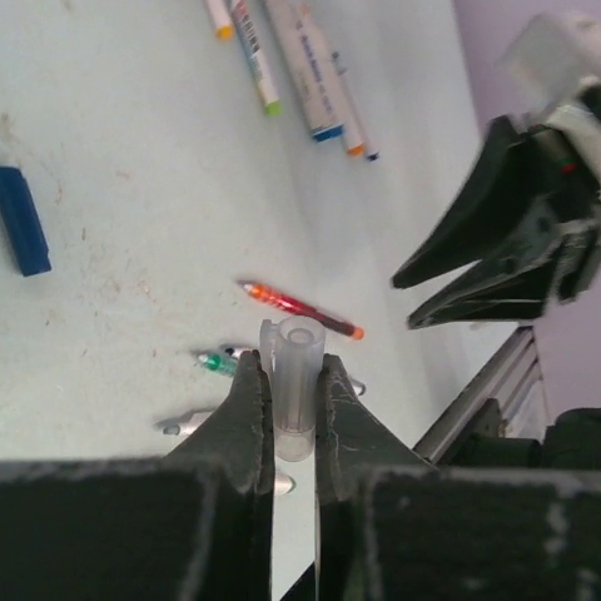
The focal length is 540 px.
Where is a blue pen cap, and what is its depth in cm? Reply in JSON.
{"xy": [9, 187], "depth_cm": 20.0}
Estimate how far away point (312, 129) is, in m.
0.37
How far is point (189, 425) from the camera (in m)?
0.26
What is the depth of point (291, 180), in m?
0.35
